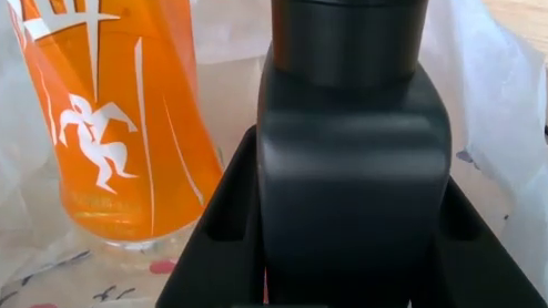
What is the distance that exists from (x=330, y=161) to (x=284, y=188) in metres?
0.010

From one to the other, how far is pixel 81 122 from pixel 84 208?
4.0 centimetres

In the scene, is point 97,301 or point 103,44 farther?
point 97,301

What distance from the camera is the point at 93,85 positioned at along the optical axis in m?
0.110

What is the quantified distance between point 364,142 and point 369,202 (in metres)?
0.012

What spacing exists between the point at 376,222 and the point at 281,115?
2.8 centimetres

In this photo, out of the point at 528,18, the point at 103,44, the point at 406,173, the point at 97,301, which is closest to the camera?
the point at 406,173

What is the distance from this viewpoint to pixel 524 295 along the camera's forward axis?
0.065m

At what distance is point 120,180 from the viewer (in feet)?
0.429

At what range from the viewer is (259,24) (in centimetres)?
19.5

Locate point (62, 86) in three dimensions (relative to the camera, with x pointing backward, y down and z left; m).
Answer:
(-0.112, -0.020, 0.062)

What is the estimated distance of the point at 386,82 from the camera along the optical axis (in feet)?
0.226

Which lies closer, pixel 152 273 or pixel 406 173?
pixel 406 173

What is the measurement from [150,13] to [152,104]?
2.9 centimetres

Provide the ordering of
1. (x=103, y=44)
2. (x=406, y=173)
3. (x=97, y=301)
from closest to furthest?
(x=406, y=173) → (x=103, y=44) → (x=97, y=301)

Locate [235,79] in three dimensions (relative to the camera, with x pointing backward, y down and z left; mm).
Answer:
(-205, -42, 21)

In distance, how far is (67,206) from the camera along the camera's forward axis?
5.82 inches

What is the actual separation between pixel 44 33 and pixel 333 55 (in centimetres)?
8.0

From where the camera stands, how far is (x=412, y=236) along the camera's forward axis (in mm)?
72

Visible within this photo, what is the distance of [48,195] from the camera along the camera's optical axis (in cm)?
17.1

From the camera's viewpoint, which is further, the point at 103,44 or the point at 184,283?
the point at 103,44

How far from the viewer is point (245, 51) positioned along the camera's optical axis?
204mm

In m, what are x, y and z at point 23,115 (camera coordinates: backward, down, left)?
(-0.166, -0.017, 0.108)
